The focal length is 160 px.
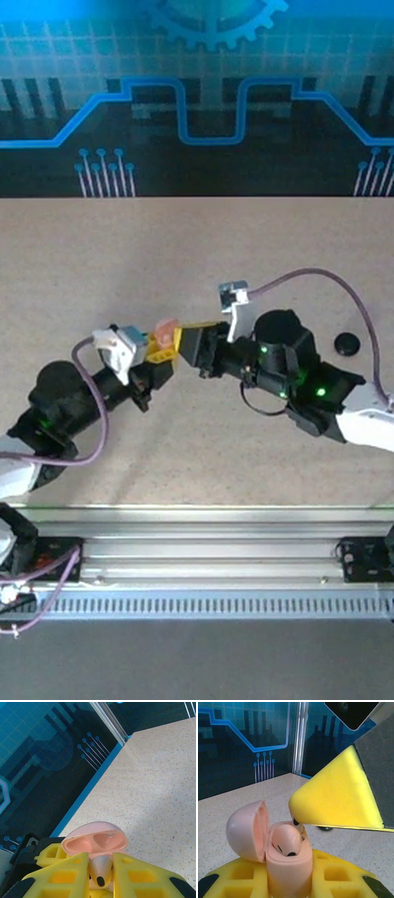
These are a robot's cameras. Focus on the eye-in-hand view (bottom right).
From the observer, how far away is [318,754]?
820 mm

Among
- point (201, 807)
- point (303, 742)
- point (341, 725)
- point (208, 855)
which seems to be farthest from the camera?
point (303, 742)

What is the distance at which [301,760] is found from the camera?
0.883 metres

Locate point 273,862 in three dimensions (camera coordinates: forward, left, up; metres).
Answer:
(0.061, 0.009, -0.024)

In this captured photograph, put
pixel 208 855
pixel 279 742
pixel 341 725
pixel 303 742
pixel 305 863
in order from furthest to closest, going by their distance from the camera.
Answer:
pixel 303 742 > pixel 279 742 > pixel 341 725 > pixel 208 855 > pixel 305 863

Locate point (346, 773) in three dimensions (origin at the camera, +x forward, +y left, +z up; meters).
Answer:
(0.063, -0.020, 0.010)

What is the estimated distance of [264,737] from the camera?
686 millimetres

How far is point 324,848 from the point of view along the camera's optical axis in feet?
1.294

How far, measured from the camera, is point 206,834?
39.6 cm

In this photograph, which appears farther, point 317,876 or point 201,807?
point 201,807

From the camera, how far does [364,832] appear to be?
1.531ft

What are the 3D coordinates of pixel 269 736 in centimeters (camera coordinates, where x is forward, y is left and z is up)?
(70.6, 11.9, 28.5)

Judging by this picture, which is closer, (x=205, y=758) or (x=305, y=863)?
(x=305, y=863)

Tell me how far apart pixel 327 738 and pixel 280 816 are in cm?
47.8

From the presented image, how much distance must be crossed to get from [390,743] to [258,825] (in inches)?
2.51

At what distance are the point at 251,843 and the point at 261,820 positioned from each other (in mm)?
20

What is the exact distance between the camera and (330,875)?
69 millimetres

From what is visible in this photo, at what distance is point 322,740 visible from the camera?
2.567 ft

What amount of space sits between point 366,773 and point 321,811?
0.024 metres

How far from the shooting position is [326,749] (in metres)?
0.786

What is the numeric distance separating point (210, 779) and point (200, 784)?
1.51 inches

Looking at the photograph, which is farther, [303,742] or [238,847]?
[303,742]

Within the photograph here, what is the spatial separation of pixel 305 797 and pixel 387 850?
0.423m
